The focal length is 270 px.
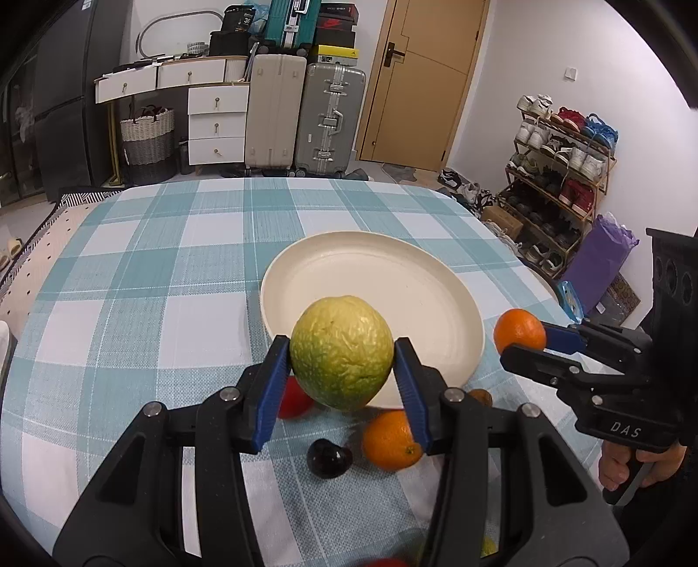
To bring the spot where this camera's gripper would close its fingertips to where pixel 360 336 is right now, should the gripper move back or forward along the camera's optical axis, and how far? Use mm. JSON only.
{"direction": "back", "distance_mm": 29}

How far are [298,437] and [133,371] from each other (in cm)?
13.3

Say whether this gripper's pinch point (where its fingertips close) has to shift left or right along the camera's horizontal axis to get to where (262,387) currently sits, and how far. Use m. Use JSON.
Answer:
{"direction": "left", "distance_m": 0.027}

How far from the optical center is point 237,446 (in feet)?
0.209

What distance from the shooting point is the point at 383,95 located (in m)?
1.738

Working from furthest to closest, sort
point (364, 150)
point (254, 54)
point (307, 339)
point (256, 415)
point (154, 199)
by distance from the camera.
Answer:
1. point (364, 150)
2. point (254, 54)
3. point (154, 199)
4. point (307, 339)
5. point (256, 415)

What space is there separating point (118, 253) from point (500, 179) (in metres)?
2.230

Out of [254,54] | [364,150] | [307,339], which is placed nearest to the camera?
[307,339]

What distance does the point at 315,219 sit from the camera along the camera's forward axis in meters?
0.351

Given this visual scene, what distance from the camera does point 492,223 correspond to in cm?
135.4

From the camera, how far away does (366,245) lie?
295 millimetres

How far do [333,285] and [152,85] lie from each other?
1546 mm

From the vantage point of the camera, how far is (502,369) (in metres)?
0.213

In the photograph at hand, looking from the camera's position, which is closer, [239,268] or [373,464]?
[373,464]

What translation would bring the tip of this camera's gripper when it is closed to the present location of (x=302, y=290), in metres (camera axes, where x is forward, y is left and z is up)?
(0.109, 0.035, 0.019)

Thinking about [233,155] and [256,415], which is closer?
[256,415]

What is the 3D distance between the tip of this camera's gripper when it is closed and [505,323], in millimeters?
107

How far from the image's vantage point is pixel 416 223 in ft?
1.317

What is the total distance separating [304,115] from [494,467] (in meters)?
1.596

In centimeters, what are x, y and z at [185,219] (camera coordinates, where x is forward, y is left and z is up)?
(30.2, 20.2, 7.0)

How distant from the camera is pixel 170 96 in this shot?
1.215 meters

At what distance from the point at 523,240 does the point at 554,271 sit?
0.300 metres

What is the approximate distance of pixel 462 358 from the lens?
0.667ft

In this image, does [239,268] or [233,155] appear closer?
[239,268]

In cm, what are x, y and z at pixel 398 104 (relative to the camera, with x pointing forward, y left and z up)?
(180.7, -45.8, 135.4)

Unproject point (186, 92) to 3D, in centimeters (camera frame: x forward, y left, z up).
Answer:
(112.7, 91.9, 107.5)

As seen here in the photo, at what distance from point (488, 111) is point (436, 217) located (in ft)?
6.728
